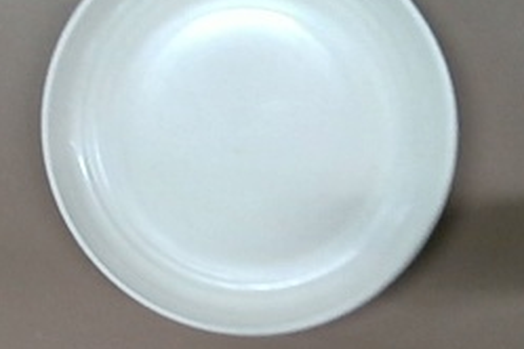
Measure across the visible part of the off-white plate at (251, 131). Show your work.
Actual size ≈ 19.7 cm
Opposite edges: (43, 128), (455, 128)
Size in the image = 455 - 43 = 412 px
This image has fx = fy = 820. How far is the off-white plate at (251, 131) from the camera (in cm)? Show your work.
Distance from the camera = focal length · actual size / size in the image = 820 · 19.7 / 412 = 39.2 cm
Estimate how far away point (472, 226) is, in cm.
39.5
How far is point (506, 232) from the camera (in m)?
0.392
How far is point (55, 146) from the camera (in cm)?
41.4
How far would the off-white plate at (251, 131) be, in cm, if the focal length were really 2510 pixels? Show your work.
Distance from the camera = focal length · actual size / size in the image = 2510 · 19.7 / 412 = 120.0 cm
